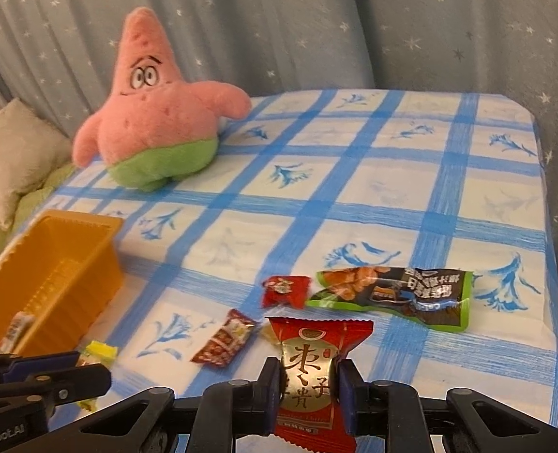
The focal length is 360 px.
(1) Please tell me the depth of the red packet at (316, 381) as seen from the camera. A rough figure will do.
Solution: around 12 centimetres
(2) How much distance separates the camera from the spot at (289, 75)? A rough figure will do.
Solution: around 69 centimetres
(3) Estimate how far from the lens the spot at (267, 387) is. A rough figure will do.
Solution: around 10 centimetres
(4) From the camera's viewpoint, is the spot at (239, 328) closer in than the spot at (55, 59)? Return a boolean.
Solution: true
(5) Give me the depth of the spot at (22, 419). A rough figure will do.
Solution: around 11 centimetres
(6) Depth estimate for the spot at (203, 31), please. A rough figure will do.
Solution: around 68 centimetres
